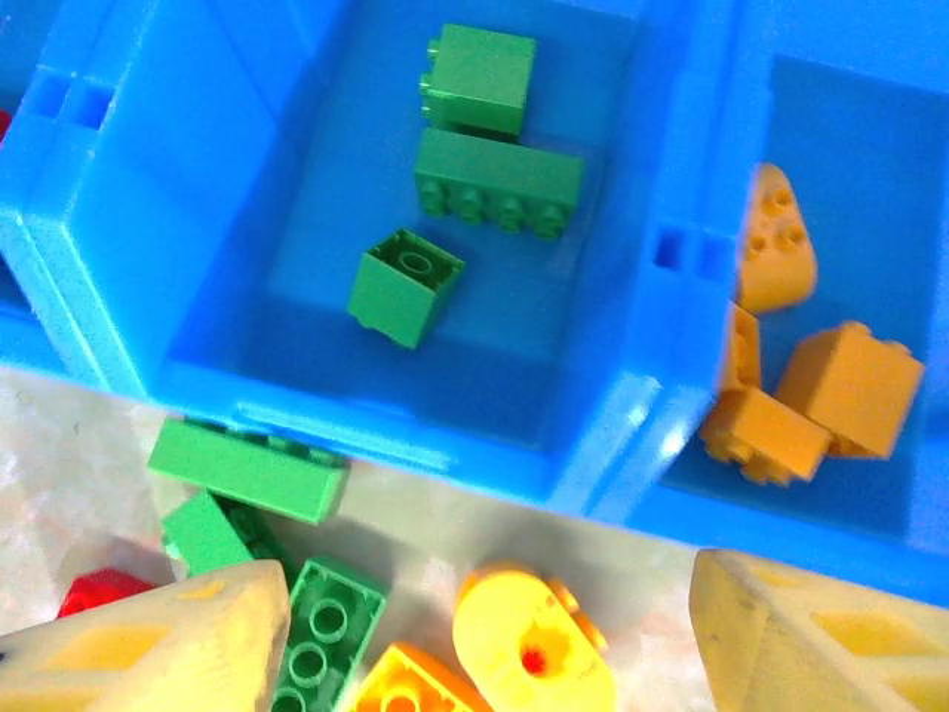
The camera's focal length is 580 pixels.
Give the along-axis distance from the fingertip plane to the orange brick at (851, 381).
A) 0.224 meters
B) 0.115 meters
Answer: B
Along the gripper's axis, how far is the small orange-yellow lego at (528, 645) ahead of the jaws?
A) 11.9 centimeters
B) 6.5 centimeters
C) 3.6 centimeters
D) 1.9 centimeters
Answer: B
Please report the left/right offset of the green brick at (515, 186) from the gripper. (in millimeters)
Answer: 12 millimeters right
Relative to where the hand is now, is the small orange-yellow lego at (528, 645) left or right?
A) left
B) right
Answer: B
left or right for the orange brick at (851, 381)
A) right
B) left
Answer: A
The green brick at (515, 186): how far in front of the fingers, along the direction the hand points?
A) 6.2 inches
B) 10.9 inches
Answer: A
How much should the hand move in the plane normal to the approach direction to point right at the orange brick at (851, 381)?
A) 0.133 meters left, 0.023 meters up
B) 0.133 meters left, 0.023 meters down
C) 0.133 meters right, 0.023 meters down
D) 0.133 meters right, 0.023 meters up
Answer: C
